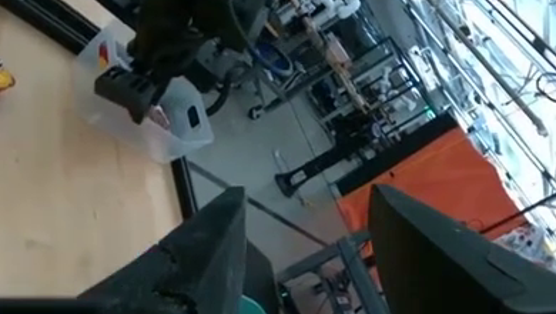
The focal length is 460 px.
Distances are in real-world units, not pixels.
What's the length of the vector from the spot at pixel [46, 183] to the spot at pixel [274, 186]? Estimated: 11.2 feet.
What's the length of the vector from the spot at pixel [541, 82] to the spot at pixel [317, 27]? Estimated: 7.4 feet.
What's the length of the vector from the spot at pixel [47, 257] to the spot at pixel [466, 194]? Estimated: 14.1 feet.
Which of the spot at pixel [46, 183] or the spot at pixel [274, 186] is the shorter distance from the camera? That would be the spot at pixel [46, 183].
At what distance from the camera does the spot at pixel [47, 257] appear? 1.4 feet.
